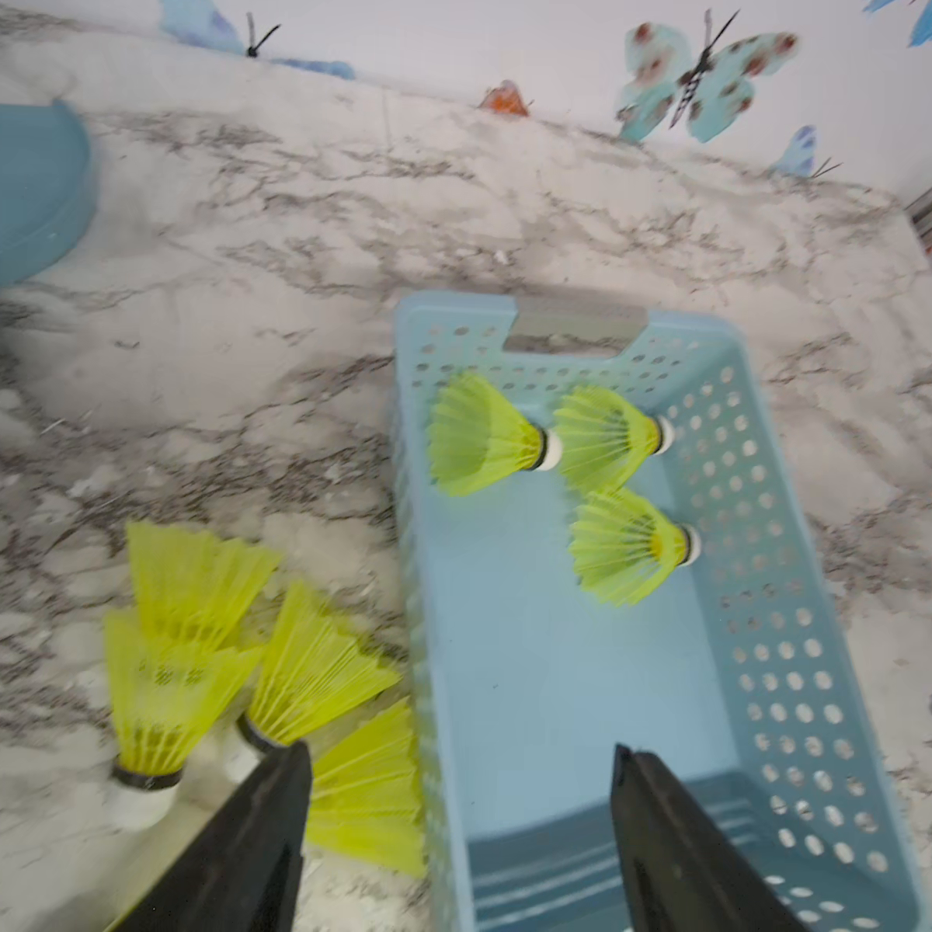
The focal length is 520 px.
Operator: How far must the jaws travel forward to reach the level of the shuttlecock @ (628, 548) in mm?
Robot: 189 millimetres.
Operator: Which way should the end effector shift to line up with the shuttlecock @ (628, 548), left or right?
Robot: Right.
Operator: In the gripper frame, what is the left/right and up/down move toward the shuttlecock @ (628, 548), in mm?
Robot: 99 millimetres right; 84 millimetres down.
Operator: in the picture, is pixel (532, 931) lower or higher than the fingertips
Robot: Lower.
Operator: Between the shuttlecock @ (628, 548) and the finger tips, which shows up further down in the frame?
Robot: The finger tips.
